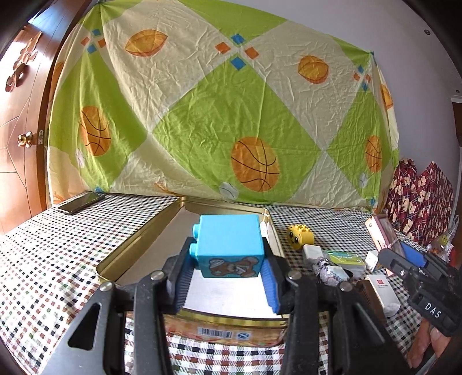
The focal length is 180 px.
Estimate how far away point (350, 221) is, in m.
0.480
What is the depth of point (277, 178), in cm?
52.7
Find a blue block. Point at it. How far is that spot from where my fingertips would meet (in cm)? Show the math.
Where the fingertips would meet: pixel (225, 243), depth: about 13.1 cm
Blue block: pixel (228, 249), depth: about 9.4 cm
Forward = object depth - fingertip depth = 9.4 - 13.1 = -3.7 cm
Right of the fingertips: about 0.2 cm
Down from the fingertips: about -0.6 cm
Distance = sqrt(forward^2 + right^2 + down^2) = sqrt((-3.7)^2 + 0.2^2 + (-0.6)^2) = 3.8 cm
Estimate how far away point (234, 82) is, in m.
0.430
